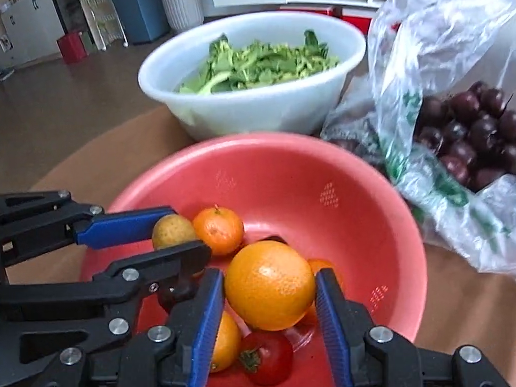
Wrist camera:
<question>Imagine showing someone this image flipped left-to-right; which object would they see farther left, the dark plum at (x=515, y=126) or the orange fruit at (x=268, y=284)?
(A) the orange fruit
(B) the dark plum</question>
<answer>(B) the dark plum</answer>
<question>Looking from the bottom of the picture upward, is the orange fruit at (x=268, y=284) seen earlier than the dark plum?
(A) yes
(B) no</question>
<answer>(A) yes</answer>
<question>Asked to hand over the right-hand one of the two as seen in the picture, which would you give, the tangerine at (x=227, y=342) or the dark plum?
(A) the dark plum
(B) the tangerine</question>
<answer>(A) the dark plum</answer>
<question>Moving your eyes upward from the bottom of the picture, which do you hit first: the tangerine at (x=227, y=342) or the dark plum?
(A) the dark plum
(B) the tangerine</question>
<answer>(B) the tangerine</answer>
